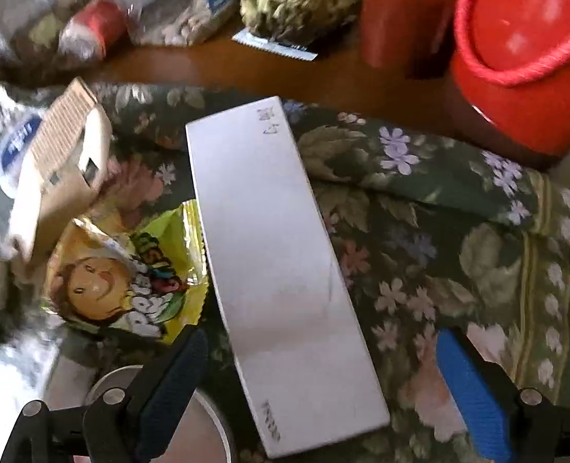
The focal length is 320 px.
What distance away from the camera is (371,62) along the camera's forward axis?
7.40 inches

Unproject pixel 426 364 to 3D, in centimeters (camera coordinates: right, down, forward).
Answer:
(6.0, 5.7, 12.0)

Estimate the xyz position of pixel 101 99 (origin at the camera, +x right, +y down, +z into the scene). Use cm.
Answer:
(-12.9, -9.1, 18.1)

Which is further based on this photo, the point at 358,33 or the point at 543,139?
the point at 358,33

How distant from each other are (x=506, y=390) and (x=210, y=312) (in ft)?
0.39

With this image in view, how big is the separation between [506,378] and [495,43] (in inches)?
5.59

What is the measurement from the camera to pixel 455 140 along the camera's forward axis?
0.15 meters

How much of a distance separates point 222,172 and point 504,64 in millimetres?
140

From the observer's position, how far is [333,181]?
6.15 inches

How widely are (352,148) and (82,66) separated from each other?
25.7cm

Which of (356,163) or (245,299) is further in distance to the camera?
(356,163)

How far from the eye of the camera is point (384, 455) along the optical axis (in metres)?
0.11

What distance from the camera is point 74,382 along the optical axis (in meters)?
0.11

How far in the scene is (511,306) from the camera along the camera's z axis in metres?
0.12

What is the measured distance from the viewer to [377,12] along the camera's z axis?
153 mm

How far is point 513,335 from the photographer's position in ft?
0.39

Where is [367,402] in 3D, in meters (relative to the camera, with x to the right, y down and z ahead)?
(0.029, 0.063, 0.102)

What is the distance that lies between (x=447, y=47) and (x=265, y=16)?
0.379ft

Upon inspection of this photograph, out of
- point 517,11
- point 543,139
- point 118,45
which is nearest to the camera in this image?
point 517,11

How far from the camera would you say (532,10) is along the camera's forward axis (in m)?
0.08

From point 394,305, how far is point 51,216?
19.0 centimetres

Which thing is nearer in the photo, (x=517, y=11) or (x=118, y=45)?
(x=517, y=11)

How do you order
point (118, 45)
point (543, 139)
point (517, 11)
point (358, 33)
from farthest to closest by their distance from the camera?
point (118, 45)
point (358, 33)
point (543, 139)
point (517, 11)
